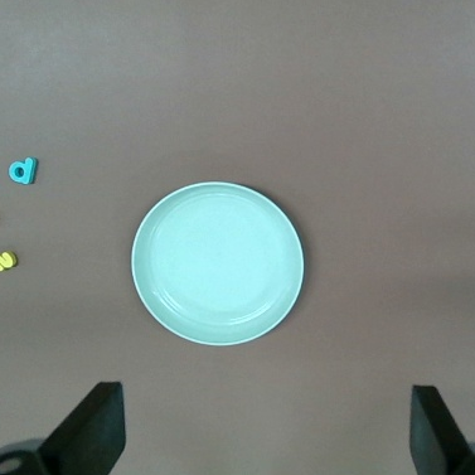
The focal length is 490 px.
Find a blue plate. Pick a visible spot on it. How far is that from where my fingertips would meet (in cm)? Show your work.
Where the fingertips would meet: at (272, 396), depth ≈ 16.4 cm
Blue plate: at (218, 257), depth ≈ 58.3 cm
Forward = object depth − fingertip depth = 58.3 − 16.4 = 41.9 cm
Right of the fingertips ≈ -9.1 cm
Down from the fingertips ≈ -1.3 cm
Straight-line distance = √(forward² + right² + down²) = √(41.9² + (-9.1)² + (-1.3)²) = 42.9 cm
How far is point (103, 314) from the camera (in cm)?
60.5
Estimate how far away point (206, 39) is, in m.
0.535
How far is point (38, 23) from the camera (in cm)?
53.1
